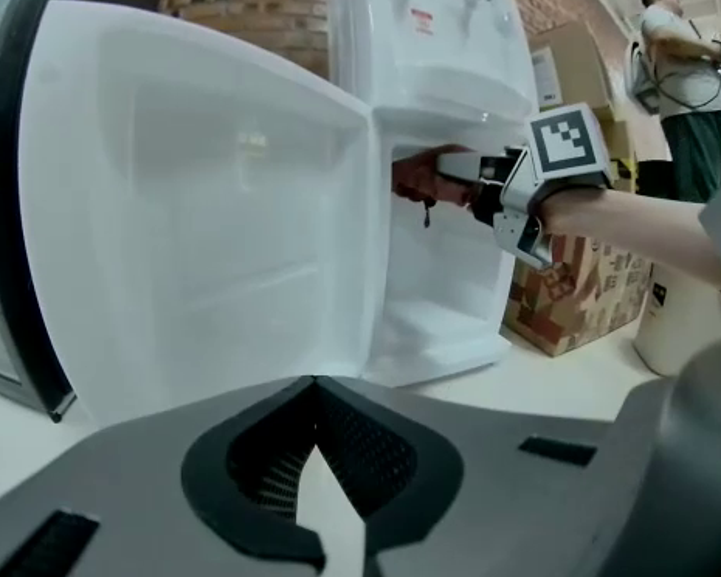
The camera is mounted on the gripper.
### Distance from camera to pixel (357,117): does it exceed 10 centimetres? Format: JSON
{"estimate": true}

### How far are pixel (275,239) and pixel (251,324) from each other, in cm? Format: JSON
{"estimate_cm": 8.1}

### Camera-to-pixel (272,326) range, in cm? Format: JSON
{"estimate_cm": 21.8}

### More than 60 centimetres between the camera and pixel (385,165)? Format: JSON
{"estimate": false}

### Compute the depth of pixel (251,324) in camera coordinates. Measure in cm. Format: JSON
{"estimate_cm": 19.6}

